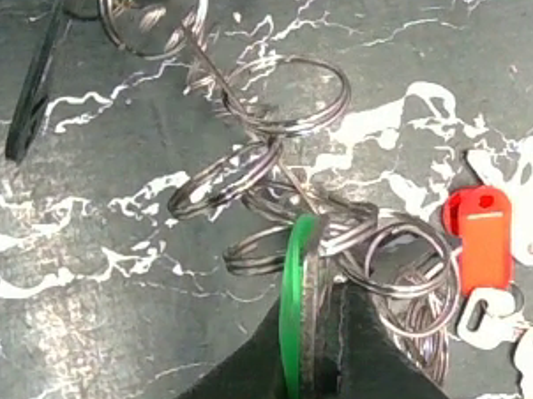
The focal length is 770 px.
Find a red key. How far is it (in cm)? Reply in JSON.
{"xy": [475, 214], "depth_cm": 29.9}
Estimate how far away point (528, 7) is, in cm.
30.9
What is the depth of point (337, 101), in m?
0.296
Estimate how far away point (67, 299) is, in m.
0.281
